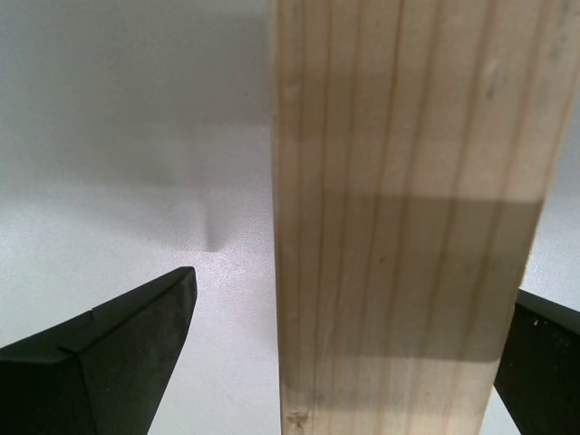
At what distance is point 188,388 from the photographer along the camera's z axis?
0.492 ft

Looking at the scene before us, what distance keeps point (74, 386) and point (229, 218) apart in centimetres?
6.8

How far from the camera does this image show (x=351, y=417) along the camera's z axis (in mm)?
70

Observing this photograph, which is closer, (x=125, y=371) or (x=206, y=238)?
(x=125, y=371)

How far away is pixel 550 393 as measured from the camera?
7.2 centimetres

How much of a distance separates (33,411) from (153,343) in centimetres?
3.2

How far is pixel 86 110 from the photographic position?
10.4cm

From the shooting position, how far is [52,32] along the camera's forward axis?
3.75 inches

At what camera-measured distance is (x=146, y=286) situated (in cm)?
8.8

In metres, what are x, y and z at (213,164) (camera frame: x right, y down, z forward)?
(-0.026, -0.017, 0.110)

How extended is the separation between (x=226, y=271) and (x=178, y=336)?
3.5 centimetres

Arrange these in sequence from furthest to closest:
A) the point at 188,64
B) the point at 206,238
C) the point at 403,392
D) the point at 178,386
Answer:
the point at 178,386, the point at 206,238, the point at 188,64, the point at 403,392

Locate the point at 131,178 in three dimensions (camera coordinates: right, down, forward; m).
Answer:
(-0.053, -0.013, 0.113)

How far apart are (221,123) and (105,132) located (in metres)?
0.04

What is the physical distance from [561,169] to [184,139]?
0.12m

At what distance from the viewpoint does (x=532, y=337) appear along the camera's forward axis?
7.6 centimetres

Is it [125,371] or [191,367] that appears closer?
[125,371]

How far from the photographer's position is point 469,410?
67 mm

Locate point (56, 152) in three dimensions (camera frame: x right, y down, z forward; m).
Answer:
(-0.076, -0.021, 0.109)

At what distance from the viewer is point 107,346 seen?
2.54 inches

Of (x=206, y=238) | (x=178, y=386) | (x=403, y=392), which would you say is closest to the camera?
(x=403, y=392)

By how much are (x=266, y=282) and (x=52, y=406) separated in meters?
0.08
